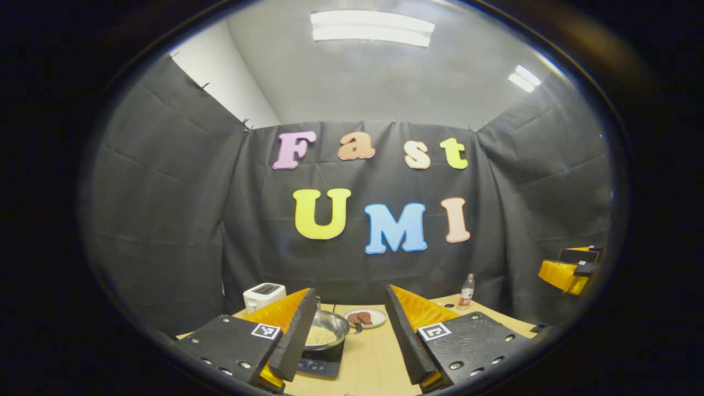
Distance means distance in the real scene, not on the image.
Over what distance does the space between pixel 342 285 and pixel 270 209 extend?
2.250 feet

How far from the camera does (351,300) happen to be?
0.90 m

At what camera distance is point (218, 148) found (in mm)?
913

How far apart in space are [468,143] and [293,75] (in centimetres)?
211.5

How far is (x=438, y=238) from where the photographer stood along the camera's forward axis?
96.2cm

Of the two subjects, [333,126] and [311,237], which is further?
[333,126]

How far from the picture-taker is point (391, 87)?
5.775ft

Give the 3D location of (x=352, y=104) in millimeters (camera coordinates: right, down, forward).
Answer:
(-18, -1548, 2089)

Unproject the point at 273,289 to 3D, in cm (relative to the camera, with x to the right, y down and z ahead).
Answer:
(-38.5, 46.9, 68.4)

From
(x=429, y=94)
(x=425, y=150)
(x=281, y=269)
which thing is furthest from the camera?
(x=429, y=94)

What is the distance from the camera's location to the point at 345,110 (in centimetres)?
220.7

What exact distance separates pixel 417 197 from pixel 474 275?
671mm

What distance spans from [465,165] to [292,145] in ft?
4.12

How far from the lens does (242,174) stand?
1.06 meters

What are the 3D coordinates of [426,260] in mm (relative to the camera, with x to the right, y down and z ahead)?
(437, 396, 937)

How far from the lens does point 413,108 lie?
2052 millimetres

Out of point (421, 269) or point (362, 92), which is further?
point (362, 92)

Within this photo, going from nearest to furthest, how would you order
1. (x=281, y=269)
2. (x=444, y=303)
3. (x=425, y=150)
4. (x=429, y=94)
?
1. (x=444, y=303)
2. (x=281, y=269)
3. (x=425, y=150)
4. (x=429, y=94)

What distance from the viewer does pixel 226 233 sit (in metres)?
0.94

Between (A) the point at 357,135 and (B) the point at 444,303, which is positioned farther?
(A) the point at 357,135

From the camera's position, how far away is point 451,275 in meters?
0.89

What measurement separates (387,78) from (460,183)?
1.71 metres

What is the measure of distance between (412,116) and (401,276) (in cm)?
238.0
